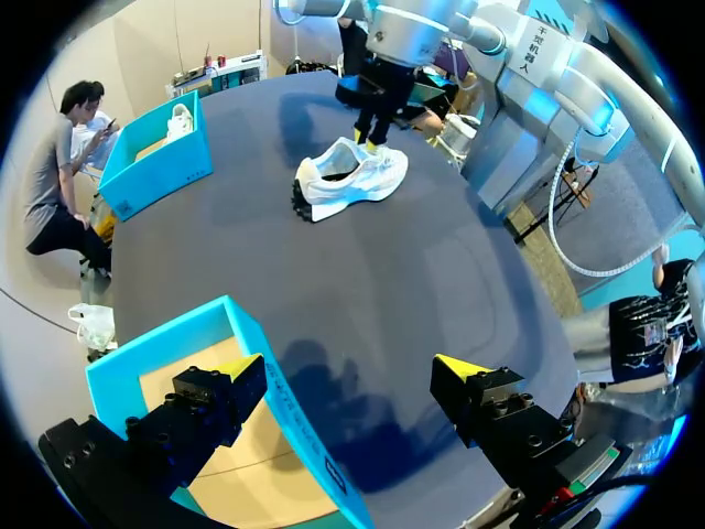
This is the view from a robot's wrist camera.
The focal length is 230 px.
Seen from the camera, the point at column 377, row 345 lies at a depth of 37 centimetres.
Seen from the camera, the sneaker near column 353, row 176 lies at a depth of 41 centimetres.
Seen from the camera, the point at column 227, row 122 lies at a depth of 59 centimetres.
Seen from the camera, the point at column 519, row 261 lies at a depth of 50 centimetres.
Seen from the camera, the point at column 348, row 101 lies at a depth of 26 centimetres.
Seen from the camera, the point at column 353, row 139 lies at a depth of 60 centimetres.
